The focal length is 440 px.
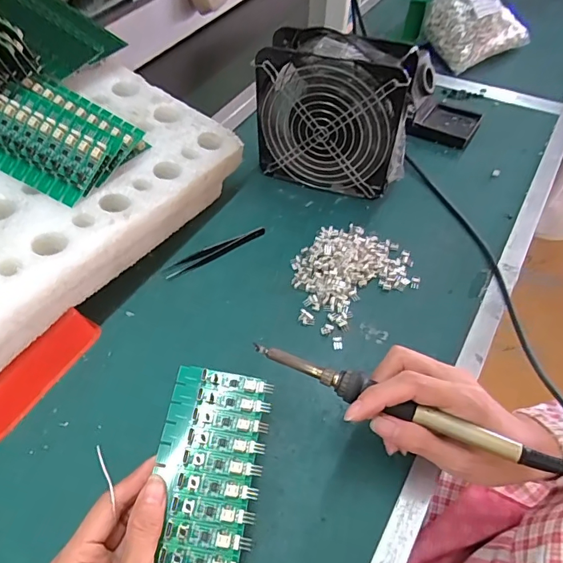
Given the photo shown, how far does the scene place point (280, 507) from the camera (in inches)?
12.15

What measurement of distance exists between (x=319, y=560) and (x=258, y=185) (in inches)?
15.53

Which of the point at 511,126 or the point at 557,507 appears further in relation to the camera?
the point at 511,126

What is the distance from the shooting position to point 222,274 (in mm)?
443

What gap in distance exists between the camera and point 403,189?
1.724ft

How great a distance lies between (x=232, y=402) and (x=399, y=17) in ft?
2.52

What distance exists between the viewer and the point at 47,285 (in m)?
0.32

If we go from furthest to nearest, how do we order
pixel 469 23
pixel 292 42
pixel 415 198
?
pixel 469 23
pixel 415 198
pixel 292 42

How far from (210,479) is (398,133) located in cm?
38.5

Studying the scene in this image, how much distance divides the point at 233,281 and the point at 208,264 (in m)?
0.03

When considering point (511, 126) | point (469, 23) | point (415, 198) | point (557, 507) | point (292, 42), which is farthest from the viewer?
point (469, 23)

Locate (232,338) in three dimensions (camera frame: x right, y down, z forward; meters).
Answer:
(-0.046, 0.053, 0.402)

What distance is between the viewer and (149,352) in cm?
38.7

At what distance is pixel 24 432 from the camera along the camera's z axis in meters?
0.34

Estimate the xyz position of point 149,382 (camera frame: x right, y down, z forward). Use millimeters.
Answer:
(-114, 88, 369)

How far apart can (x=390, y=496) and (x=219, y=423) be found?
0.445 ft

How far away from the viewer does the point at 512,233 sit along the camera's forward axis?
0.48 metres

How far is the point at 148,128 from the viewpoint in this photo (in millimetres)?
459

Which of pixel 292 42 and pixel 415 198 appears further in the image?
pixel 415 198

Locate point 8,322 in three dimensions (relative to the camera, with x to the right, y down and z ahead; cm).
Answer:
(-19.8, 3.0, 30.6)

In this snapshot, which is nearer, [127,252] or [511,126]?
[127,252]

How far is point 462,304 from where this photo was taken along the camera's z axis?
1.403 feet

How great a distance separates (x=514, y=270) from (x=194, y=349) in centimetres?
31.9
